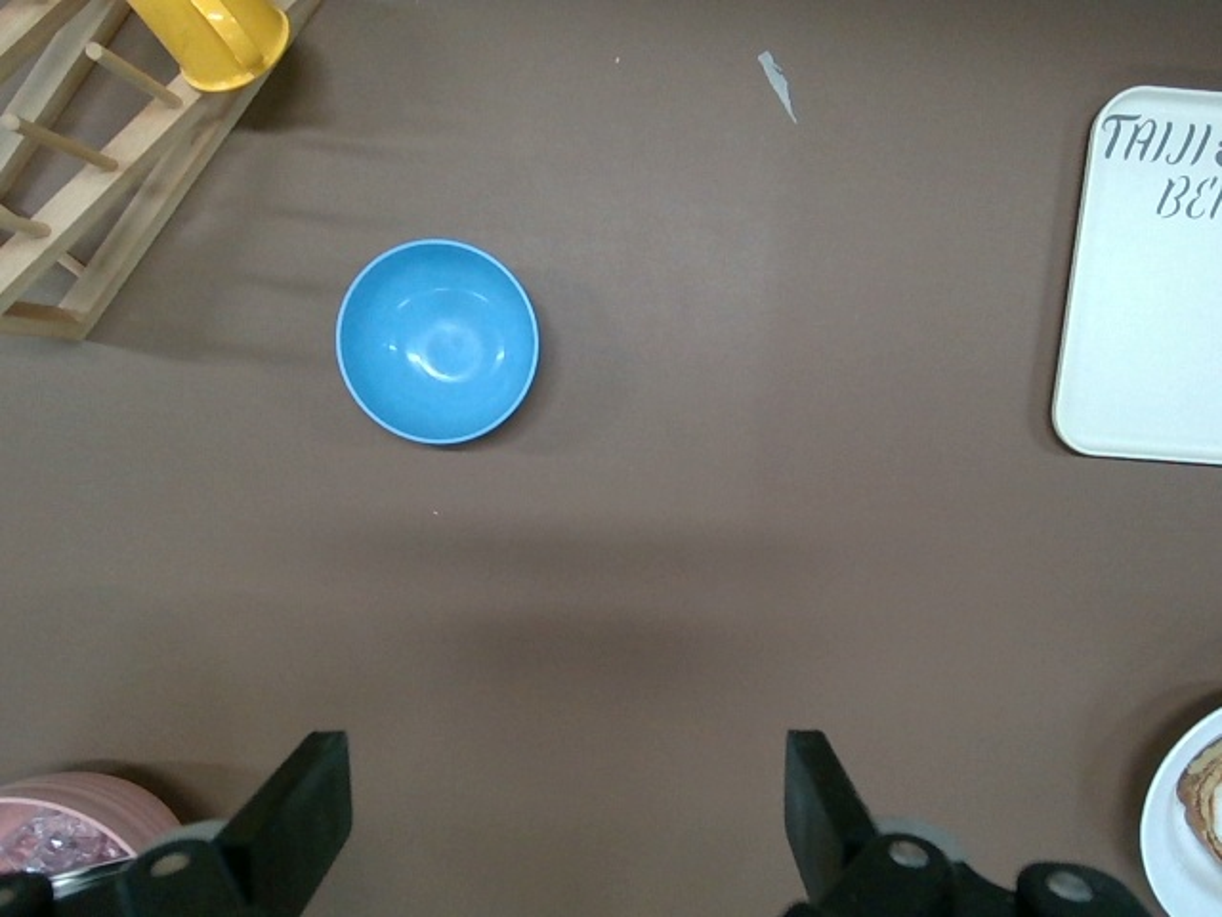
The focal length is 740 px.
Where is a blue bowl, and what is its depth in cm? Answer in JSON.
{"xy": [434, 329], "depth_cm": 52.7}
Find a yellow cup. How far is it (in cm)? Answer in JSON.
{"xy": [226, 42], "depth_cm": 42.9}
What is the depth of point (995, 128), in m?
0.533
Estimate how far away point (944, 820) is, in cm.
59.4
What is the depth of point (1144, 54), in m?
0.529
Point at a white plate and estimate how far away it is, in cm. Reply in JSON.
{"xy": [1180, 870], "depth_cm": 58.7}
